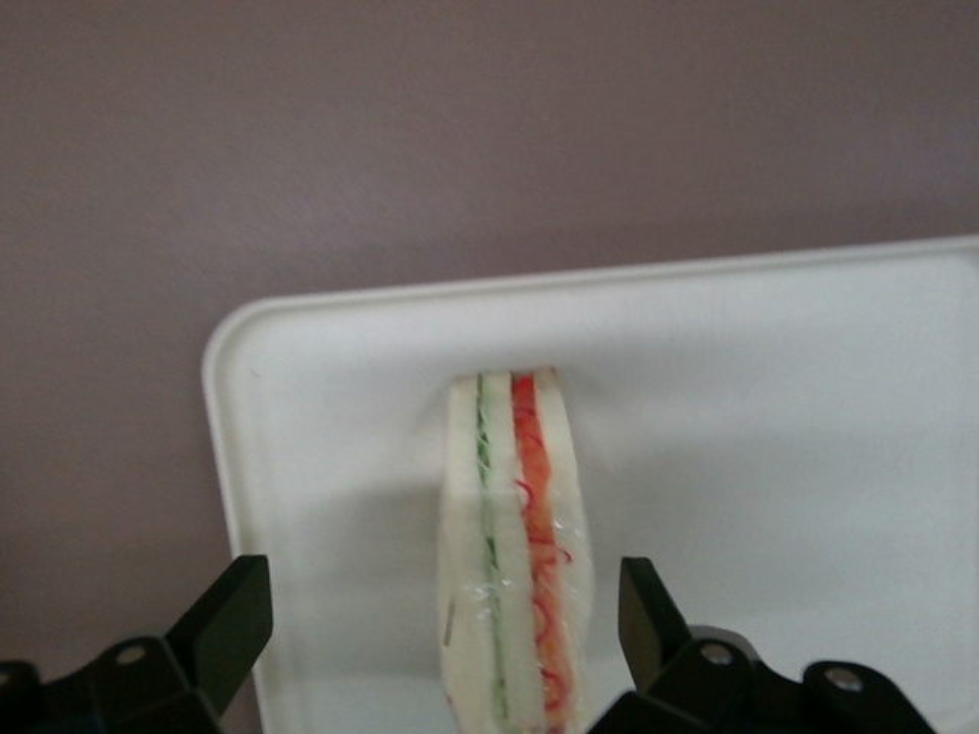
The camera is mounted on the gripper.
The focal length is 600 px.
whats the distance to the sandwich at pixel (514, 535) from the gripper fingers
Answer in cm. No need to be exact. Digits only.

6

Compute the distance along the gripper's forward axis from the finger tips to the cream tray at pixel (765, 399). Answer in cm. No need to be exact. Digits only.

12

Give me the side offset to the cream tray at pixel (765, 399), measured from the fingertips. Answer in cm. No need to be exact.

right: 14

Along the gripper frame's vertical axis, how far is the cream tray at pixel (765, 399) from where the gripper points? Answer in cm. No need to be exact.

up: 2

